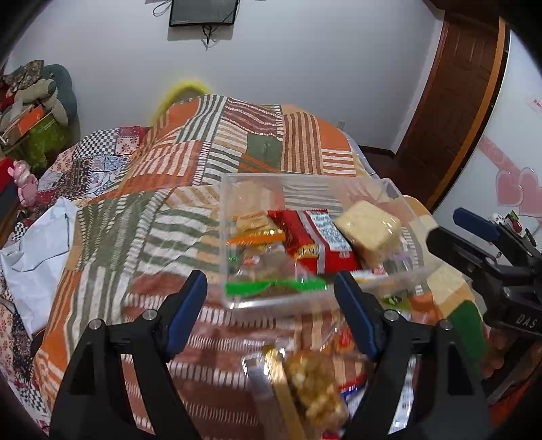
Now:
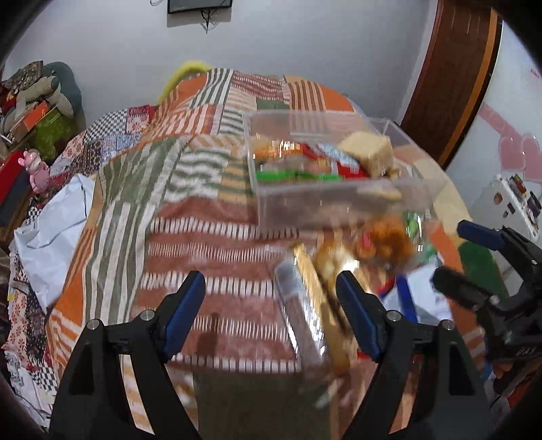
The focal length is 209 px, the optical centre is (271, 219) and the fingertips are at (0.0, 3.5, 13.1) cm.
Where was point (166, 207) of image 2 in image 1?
[140, 280]
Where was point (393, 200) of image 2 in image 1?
[384, 286]
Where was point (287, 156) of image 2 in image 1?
[265, 250]
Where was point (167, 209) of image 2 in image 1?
[141, 282]
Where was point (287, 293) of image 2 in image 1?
[258, 396]
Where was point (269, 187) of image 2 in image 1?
[241, 302]
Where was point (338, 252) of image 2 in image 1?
[310, 363]
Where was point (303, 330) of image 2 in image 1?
[270, 427]
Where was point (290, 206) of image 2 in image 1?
[264, 304]
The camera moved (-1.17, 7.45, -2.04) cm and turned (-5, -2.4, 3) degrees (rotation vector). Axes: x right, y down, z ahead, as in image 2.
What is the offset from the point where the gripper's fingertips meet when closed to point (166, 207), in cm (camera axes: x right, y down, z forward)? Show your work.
Same point in image 1: (140, 280)
Lens distortion: too large to triangulate
Depth ≈ 23.0 cm
Right of the camera ≈ -12.7 cm
Down from the camera ≈ -1.4 cm
Offset = (right, down, depth) - fingertips = (-12.7, -1.4, 23.0) - (0.0, 3.5, 13.1) = (-12.7, -4.9, 9.9) cm
If I closed now, would that point be between the fingertips? no
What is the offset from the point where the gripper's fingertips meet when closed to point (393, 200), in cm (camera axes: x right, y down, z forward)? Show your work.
Same point in image 1: (384, 286)
Lens distortion: too large to triangulate
Depth ≈ 21.6 cm
Right of the camera ≈ 14.4 cm
Down from the camera ≈ -2.1 cm
Offset = (right, down, depth) - fingertips = (14.4, -2.1, 21.6) - (0.0, 3.5, 13.1) = (14.4, -5.6, 8.5) cm
If I closed now, would that point be between the fingertips? no
